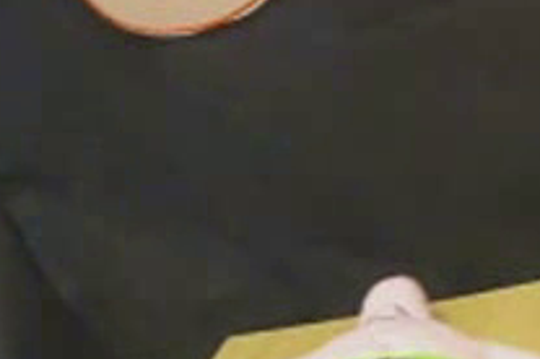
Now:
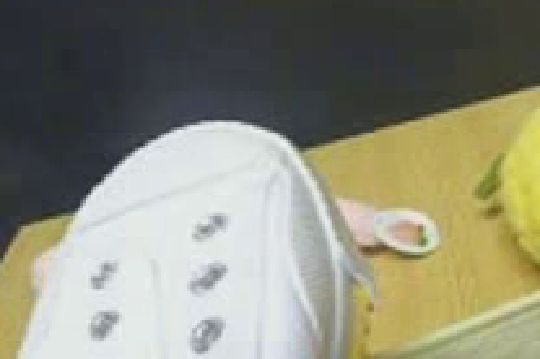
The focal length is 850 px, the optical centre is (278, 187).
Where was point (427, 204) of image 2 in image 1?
out of view
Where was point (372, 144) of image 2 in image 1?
out of view
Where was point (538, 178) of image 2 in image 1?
out of view
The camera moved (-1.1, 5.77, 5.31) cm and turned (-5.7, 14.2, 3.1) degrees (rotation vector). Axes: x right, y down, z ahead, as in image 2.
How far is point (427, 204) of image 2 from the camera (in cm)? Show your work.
Match in image 1: out of view, so can't triangulate
Estimated depth: about 60.3 cm
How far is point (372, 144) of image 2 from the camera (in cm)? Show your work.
Match in image 1: out of view, so can't triangulate
Estimated depth: about 72.1 cm
